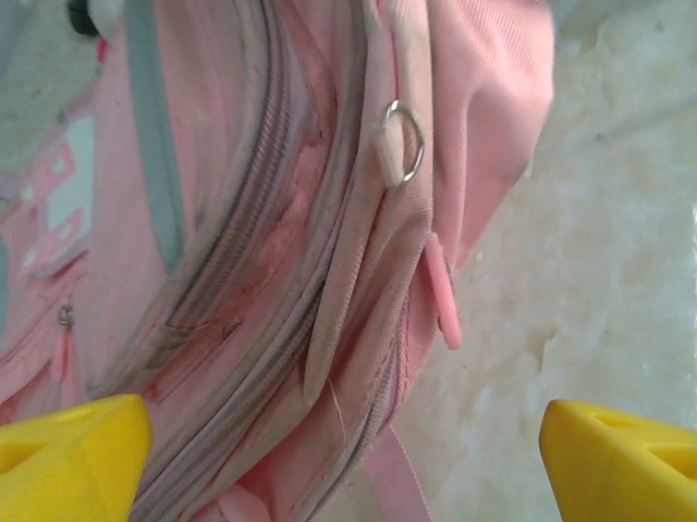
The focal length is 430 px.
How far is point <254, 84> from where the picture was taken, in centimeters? The depth is 11.2 cm.
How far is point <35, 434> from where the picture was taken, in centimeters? The depth is 7.3 cm.
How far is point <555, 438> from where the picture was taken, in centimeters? The depth is 8.9 cm.
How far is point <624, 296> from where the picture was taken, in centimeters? The depth is 22.4 cm.
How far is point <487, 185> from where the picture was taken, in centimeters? The depth is 12.2 cm.
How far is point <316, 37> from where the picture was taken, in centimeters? The depth is 11.4 cm.
